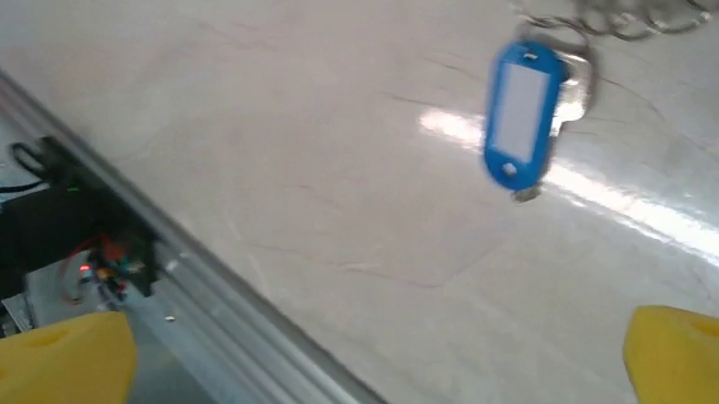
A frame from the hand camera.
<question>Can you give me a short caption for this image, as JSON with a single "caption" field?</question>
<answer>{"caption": "A tagged key on a glossy marbled surface beside a metal rail"}</answer>
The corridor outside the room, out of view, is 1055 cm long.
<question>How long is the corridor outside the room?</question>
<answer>The corridor is 1055 cm long.</answer>
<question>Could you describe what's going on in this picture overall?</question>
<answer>A key with a blue plastic tag and a metal chain lies on a pale, glossy, marble-like surface. A metal rail runs along the left side, with some dark electronics, wires and small lights beyond it. Two yellow gripper fingers poke in at the lower corners.</answer>
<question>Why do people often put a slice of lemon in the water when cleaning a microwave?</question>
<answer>The lemony steam helps loosen grime and freshens the smell.</answer>
<question>In the direction the gripper is pointing, how far off is the blue-tagged key located at [524, 114]? Report lengths in m. Digits only.</question>
<answer>0.075</answer>
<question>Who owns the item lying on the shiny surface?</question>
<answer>I can't tell from the photo who owns it.</answer>
